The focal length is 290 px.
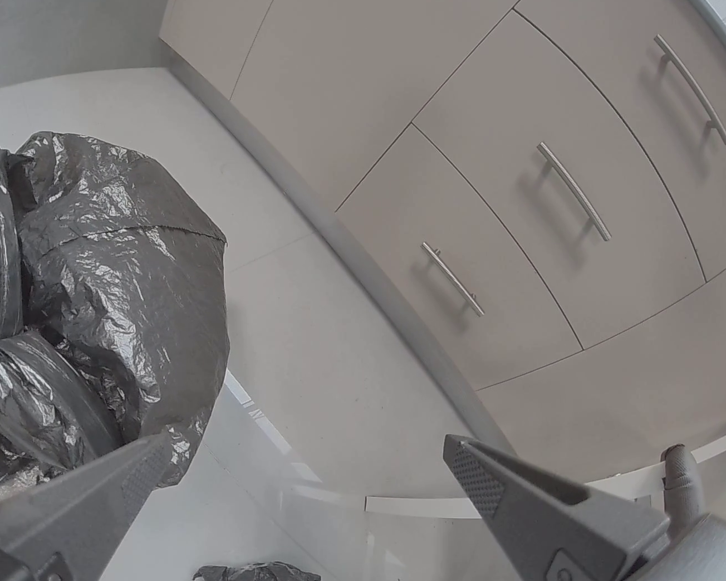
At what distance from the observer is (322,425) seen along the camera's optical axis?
444mm

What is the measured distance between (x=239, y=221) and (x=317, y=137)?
0.227 meters

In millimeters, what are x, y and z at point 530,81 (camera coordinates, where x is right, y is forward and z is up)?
(231, 309, 267)

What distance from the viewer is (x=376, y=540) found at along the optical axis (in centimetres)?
39.7

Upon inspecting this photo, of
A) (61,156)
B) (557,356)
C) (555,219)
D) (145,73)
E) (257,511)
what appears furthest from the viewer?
(145,73)

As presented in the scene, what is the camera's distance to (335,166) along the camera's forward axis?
0.505 meters

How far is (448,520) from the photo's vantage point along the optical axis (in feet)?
1.675

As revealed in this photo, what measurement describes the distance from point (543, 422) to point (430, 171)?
0.512 m

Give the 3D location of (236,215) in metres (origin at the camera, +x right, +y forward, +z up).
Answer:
(-0.252, 0.536, 0.155)

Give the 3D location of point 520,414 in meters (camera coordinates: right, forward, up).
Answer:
(0.325, 0.528, -0.241)

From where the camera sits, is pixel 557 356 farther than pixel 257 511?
Yes

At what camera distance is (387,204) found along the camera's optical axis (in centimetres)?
49.4

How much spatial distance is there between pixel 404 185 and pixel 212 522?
570mm

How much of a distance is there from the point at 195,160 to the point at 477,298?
2.108 ft

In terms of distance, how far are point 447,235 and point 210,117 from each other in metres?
0.684

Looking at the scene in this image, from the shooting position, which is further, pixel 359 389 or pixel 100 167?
pixel 359 389

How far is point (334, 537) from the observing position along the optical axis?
1.179ft

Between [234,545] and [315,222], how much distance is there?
0.631 meters

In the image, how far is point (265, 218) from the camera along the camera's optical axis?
0.583 m

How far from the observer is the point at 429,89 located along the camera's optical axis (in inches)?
14.77

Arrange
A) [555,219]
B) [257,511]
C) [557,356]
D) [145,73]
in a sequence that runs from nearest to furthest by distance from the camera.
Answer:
1. [257,511]
2. [555,219]
3. [557,356]
4. [145,73]

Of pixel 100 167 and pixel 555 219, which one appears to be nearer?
pixel 100 167

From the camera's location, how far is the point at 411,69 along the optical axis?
37.1 cm
